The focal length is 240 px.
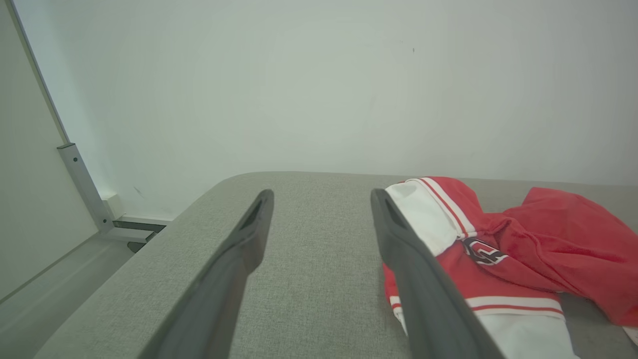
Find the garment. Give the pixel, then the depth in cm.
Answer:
(503, 250), 24.4 cm

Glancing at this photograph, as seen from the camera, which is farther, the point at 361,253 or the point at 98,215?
the point at 98,215

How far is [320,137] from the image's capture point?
2.168 feet

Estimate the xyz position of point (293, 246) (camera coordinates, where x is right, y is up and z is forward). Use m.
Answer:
(-0.032, -0.072, 0.309)

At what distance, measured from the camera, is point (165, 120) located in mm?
698

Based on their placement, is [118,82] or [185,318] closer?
[185,318]

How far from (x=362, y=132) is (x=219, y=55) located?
416 millimetres

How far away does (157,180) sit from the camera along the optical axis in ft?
2.586

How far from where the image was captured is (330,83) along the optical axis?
60.1 cm

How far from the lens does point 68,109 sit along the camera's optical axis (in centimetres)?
71.7

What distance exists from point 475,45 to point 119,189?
113.7cm

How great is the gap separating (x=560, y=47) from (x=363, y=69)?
43.8 centimetres

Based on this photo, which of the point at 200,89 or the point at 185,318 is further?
the point at 200,89

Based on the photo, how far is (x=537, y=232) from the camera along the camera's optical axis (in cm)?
25.3

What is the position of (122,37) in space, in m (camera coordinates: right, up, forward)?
(-0.524, 0.407, 0.617)

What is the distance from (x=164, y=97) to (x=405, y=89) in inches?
25.67

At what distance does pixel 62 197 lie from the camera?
66.6 centimetres

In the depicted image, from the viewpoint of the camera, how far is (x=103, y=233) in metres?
0.767
